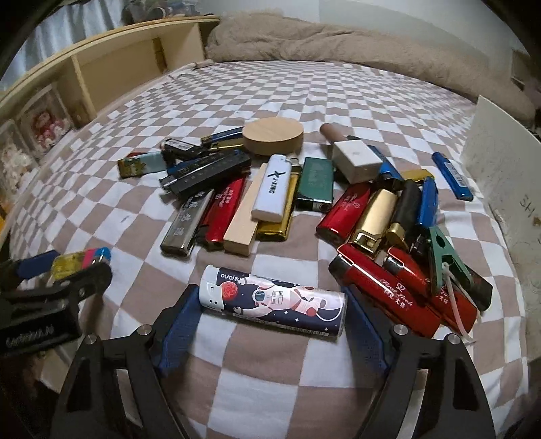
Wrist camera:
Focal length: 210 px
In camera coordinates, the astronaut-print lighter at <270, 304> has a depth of 10.0 centimeters.
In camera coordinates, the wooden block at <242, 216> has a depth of 14.1 centimeters.
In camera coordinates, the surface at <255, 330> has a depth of 10.1 centimeters.
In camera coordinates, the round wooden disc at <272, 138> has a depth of 19.1 centimeters.
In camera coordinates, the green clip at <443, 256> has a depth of 9.7 centimeters.
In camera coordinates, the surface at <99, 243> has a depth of 13.7 centimeters.
